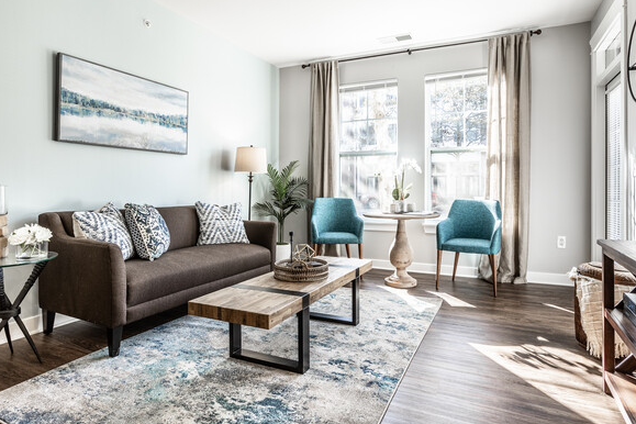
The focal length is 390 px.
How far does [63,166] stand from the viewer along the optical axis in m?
2.86

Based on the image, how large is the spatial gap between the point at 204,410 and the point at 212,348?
69 cm

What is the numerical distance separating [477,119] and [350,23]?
5.83 feet

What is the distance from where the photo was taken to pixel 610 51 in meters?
3.43

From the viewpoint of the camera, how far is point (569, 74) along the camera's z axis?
390 centimetres

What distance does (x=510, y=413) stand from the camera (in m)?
1.68

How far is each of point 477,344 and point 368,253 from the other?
2.53m

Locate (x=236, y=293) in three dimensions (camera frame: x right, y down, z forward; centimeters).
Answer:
(-44, 44, 212)

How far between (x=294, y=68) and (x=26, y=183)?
143 inches

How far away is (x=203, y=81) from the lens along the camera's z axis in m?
4.15

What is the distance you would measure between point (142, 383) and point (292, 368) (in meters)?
0.75

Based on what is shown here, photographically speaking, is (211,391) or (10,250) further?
(10,250)

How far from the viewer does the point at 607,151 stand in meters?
3.58

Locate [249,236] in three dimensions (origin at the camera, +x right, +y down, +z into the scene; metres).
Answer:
(-0.68, 0.25, 3.88)

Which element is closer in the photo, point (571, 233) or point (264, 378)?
point (264, 378)

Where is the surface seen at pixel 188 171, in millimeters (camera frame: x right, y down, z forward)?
(-1328, -413, 3986)

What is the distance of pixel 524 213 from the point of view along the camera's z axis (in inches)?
158

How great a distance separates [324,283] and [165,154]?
2.29 m

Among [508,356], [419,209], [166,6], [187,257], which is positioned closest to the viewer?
[508,356]

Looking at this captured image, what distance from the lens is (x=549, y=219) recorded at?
4.04 metres

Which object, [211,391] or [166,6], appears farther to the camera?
[166,6]

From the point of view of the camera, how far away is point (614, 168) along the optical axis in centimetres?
338

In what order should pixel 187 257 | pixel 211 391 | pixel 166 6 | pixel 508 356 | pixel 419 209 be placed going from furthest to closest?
pixel 419 209 → pixel 166 6 → pixel 187 257 → pixel 508 356 → pixel 211 391
